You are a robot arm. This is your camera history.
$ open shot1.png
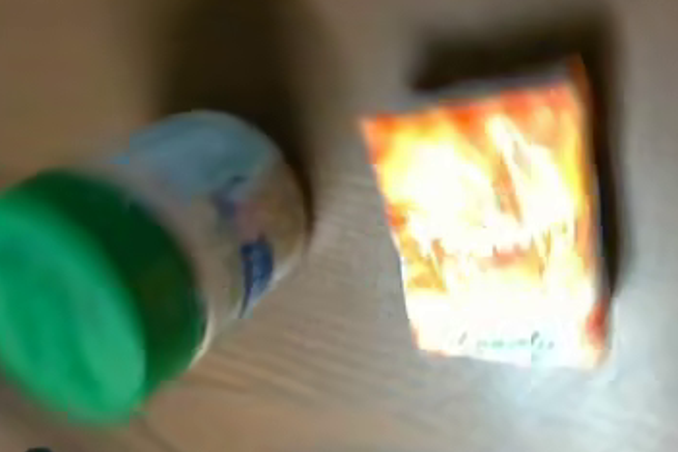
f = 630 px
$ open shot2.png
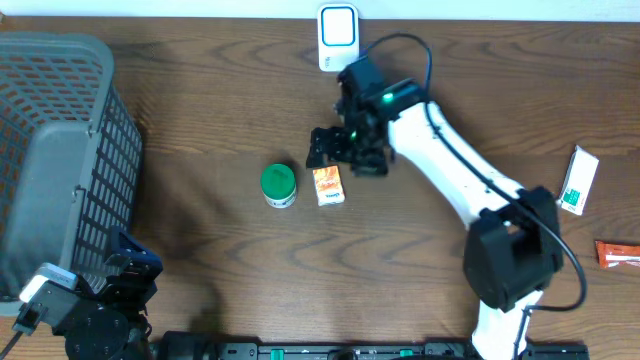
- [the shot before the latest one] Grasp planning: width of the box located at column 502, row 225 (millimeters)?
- roughly 52 mm
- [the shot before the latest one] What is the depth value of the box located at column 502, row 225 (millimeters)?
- roughly 152 mm
